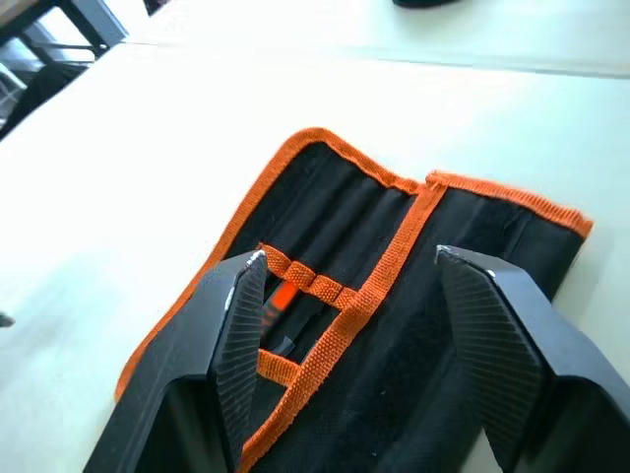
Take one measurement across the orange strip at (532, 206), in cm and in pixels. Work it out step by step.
Physical size ≈ 6.5 cm
Edges: (434, 171), (590, 227)
Apparent size = sqrt((590 - 434)^2 + (227 - 171)^2) = 166 px
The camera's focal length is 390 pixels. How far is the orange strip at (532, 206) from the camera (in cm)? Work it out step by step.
Depth = focal length * physical size / apparent size = 390 * 6.5 / 166 = 15.3 cm
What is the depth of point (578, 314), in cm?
12.4
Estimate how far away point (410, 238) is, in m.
0.166
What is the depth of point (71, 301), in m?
0.238
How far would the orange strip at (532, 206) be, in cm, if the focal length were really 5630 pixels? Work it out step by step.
Depth = focal length * physical size / apparent size = 5630 * 6.5 / 166 = 220.5 cm
